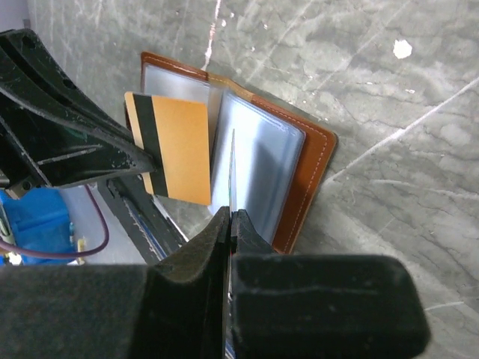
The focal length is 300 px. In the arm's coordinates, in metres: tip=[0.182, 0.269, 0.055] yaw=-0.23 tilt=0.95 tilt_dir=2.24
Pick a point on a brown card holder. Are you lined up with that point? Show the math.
Brown card holder: pixel (319, 142)
Spot straight below the gripper: (283, 192)
Offset right in the picture ≈ 0.018 m
Offset up in the picture ≈ 0.032 m
Picture right, in the arm's axes = (cos(yaw), sin(yaw)) = (cos(-0.23), sin(-0.23)) = (0.974, -0.228)
Picture up, in the arm's axes = (-sin(yaw), cos(yaw)) = (0.228, 0.974)
Move = offset right × picture right + offset up × picture up = 0.018 × (0.974, -0.228) + 0.032 × (0.228, 0.974) = (0.025, 0.027) m
Target = tip + move = (0.182, 0.269) + (0.025, 0.027) = (0.207, 0.296) m
Length of the move = √(0.025² + 0.027²) = 0.037 m
Lined up (within 0.02 m)? 0.037 ≥ 0.02, so no
